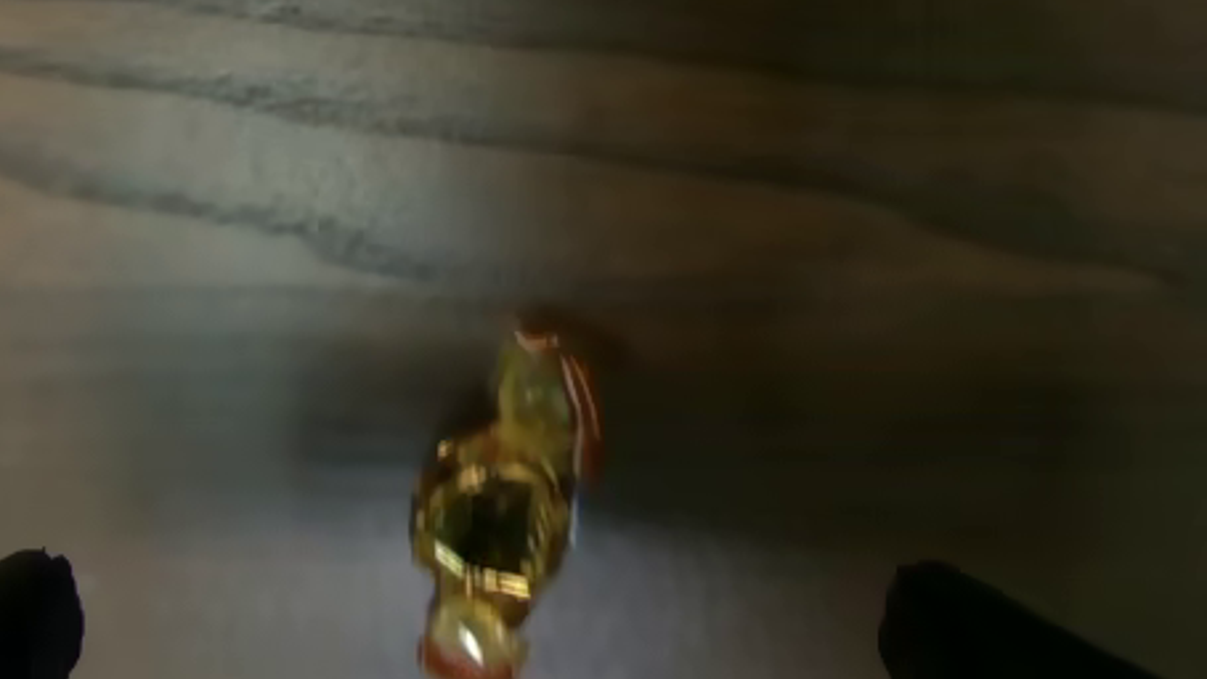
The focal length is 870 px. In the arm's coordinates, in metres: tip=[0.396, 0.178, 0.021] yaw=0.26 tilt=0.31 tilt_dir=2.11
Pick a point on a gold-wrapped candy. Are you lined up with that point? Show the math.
Gold-wrapped candy: pixel (500, 505)
Spot straight below the gripper: (507, 481)
Error right in the picture ≈ -0.001 m
Error up in the picture ≈ -0.004 m
Picture right, in the arm's axes = (cos(yaw), sin(yaw)) = (cos(0.26), sin(0.26)) = (0.966, 0.257)
Picture up, in the arm's axes = (-sin(yaw), cos(yaw)) = (-0.257, 0.966)
Move = error right × picture right + error up × picture up = -0.001 × (0.966, 0.257) + (-0.004) × (-0.257, 0.966) = (0.000, -0.004) m
Goal = tip + move = (0.396, 0.178) + (0.000, -0.004) = (0.396, 0.174) m
Length of the move = √(0.000² + (-0.004)²) = 0.004 m
Lined up (within 0.02 m)? 0.004 < 0.02, so yes
